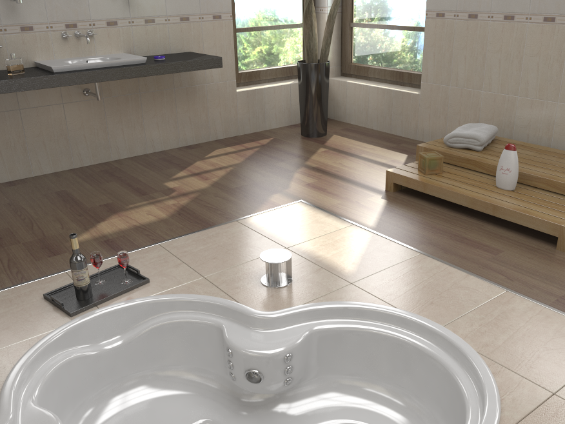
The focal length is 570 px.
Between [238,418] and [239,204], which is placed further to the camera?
[239,204]

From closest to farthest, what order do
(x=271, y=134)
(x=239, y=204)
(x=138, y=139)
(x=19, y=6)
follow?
(x=239, y=204)
(x=19, y=6)
(x=138, y=139)
(x=271, y=134)

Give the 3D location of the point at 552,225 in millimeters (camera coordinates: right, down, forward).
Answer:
(1390, 70, 2914)

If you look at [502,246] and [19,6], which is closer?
[502,246]

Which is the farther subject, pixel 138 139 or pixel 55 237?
pixel 138 139

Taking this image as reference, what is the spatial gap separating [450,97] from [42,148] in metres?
3.18

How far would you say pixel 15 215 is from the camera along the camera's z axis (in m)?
3.58

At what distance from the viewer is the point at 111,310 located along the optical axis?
8.13 feet

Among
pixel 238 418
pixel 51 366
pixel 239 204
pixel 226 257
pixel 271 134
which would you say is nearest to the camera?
pixel 51 366

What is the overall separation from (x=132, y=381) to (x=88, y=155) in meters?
2.43

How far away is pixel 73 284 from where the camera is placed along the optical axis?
270cm

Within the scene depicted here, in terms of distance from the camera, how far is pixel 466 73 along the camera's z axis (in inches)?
174

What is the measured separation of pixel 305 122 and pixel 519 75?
184 cm

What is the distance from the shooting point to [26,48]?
4.03 meters

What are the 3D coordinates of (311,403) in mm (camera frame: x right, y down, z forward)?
(127, 826, 2460)

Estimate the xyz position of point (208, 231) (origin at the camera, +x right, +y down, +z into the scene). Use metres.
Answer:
(-0.42, 0.11, 3.27)

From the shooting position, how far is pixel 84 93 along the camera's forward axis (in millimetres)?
4341

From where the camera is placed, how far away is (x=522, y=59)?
4.03 m

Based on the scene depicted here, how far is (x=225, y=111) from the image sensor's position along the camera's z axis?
16.8 ft

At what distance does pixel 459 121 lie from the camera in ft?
15.0

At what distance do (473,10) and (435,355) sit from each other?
3006 millimetres

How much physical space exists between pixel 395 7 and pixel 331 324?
358 cm

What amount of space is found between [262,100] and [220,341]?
3.28m
